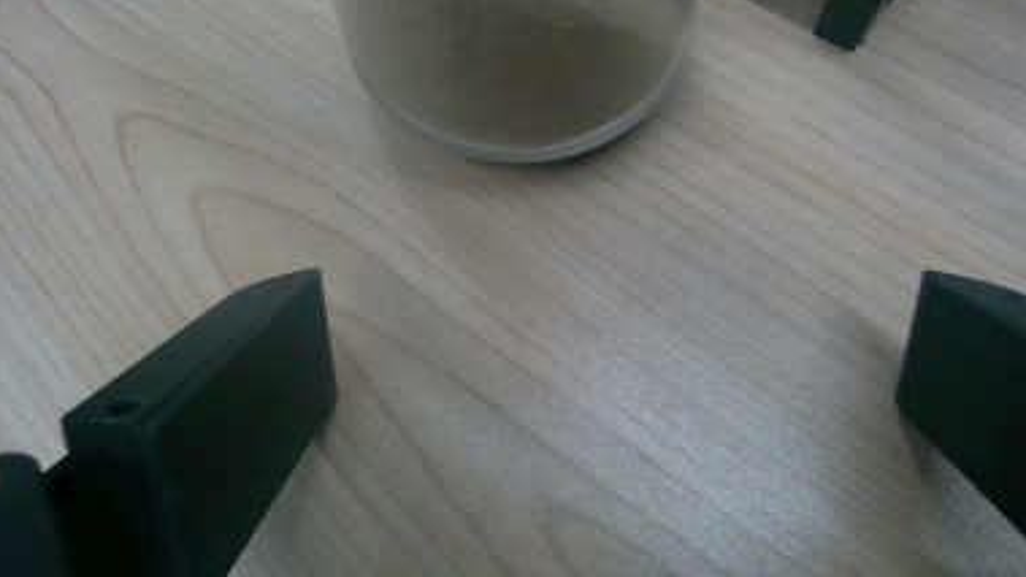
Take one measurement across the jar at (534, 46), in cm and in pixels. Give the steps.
True size ≈ 4.4 cm
Edge pixels: (347, 46), (683, 46)
Size in the image = 683 − 347 = 336 px
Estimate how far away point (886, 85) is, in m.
0.098
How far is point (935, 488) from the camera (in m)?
0.071
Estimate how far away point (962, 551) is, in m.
0.068
